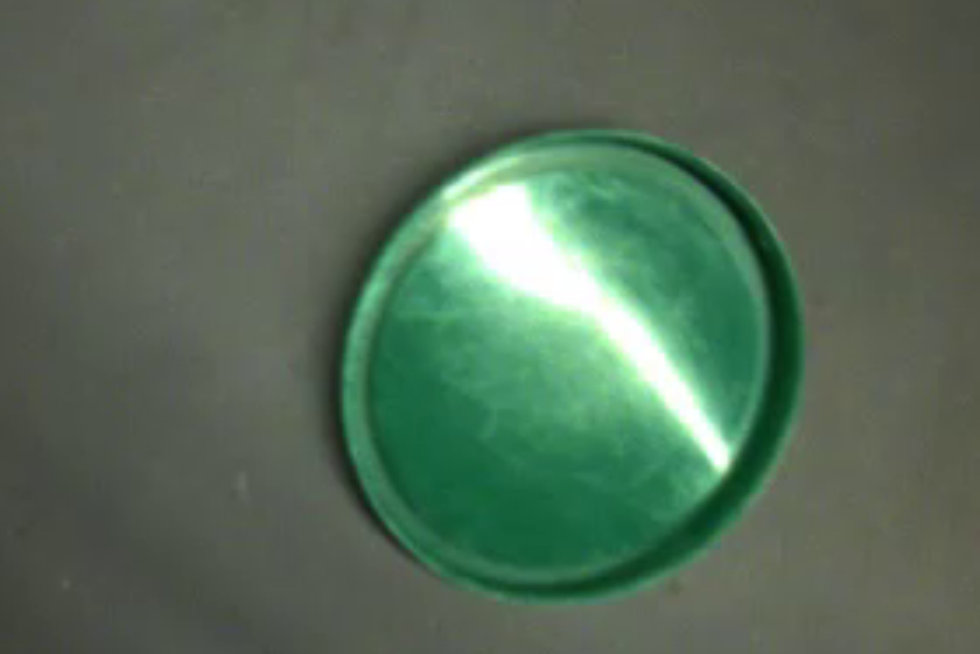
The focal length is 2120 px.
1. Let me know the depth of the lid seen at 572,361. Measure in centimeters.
~33 cm
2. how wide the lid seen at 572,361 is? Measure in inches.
~3 in
